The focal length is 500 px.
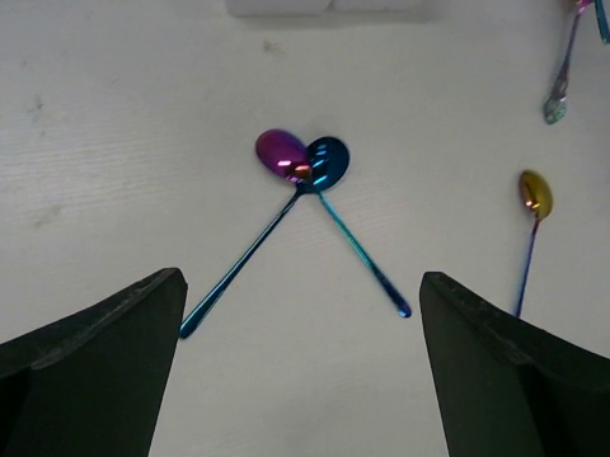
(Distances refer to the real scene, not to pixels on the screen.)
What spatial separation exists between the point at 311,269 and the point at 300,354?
0.072 m

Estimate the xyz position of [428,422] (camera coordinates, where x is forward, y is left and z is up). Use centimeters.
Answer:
(44.3, -11.1, -17.4)

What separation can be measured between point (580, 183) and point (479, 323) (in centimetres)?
49.3

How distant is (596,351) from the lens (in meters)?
0.500

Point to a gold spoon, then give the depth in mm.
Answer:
(535, 194), 478 mm

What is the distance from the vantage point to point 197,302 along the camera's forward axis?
0.399 m

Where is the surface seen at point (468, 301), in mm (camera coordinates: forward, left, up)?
(113, -37, -17)

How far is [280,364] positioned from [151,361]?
0.981 feet

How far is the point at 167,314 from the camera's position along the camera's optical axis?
13.6 cm

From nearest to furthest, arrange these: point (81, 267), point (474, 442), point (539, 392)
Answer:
point (539, 392)
point (474, 442)
point (81, 267)

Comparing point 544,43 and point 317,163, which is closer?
point 317,163

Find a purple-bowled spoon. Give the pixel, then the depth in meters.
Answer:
[281, 154], 0.413 meters

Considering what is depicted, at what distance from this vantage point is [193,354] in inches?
15.54

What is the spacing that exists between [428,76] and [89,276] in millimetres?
351

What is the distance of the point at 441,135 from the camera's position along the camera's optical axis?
47.4 centimetres

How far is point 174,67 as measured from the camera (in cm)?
41.3

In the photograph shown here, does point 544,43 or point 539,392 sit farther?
point 544,43

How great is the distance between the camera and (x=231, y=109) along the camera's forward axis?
1.385ft

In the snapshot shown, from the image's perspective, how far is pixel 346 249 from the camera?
43.7cm

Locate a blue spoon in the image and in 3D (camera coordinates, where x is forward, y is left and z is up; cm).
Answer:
(328,160), at (41.7, -2.0, 5.7)
